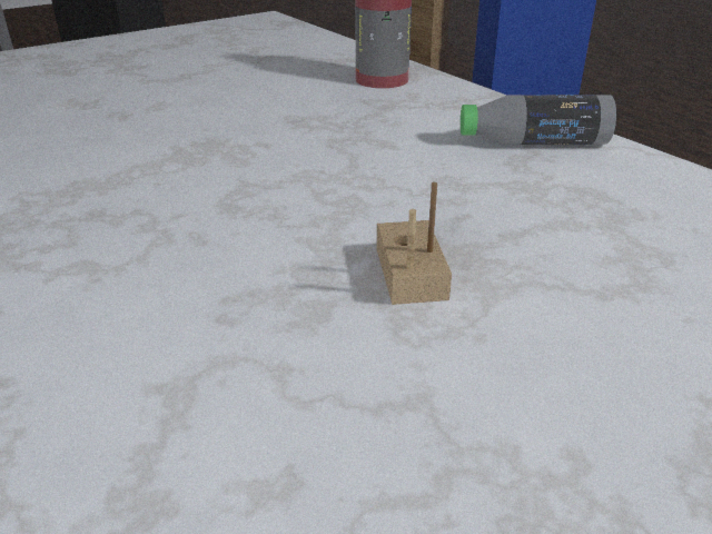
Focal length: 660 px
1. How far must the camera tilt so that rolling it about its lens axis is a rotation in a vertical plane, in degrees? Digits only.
33
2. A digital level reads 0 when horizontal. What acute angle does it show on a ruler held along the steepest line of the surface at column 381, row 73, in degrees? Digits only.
89
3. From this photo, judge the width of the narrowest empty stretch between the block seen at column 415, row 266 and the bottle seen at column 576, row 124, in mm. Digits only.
194
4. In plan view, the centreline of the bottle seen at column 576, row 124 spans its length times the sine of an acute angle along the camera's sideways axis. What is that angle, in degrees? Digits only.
89
